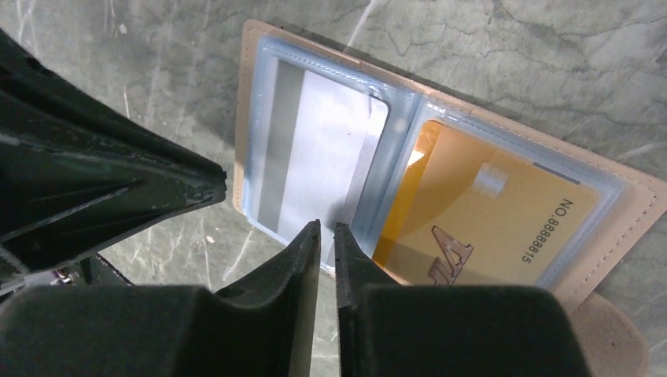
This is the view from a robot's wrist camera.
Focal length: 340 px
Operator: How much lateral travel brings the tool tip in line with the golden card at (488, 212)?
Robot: right 0.056 m
